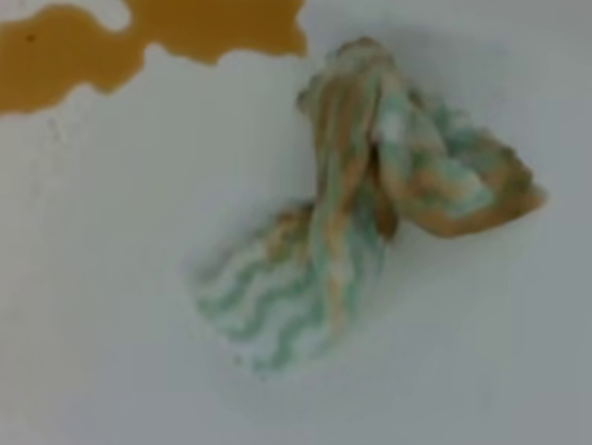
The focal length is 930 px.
how far the surface at (37,130) from the surface at (198,240)
[A] 3.0 in [B] 1.7 in [C] 5.3 in [D] 9.3 in
A
Give the depth of the surface at (37,130) relative to the camera.
[A] 14.2 in [B] 7.6 in
A
So how far away from us is the surface at (439,436) in this picture?
[A] 28.5 in [B] 13.1 in
B
Depth reading at the surface at (205,334)?
[A] 13.4 in [B] 8.9 in [C] 20.3 in
A
is the camera less than 26 in away from the surface at (198,240)
[A] No [B] Yes
B
How far is the surface at (448,280) located from the surface at (439,436)?
[A] 2.3 in [B] 3.5 in [C] 1.5 in
A
